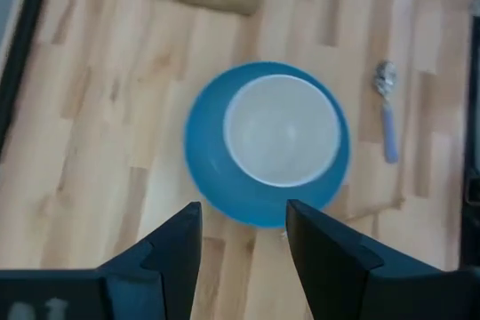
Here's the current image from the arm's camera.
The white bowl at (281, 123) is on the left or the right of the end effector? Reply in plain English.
right
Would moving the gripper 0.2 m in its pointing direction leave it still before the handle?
Yes
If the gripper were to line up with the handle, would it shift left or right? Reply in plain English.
My answer: right.
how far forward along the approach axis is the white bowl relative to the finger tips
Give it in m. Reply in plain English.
0.321 m in the pointing direction.
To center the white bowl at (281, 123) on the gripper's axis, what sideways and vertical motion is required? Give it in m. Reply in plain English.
Go 0.084 m to the right and 0.033 m down.
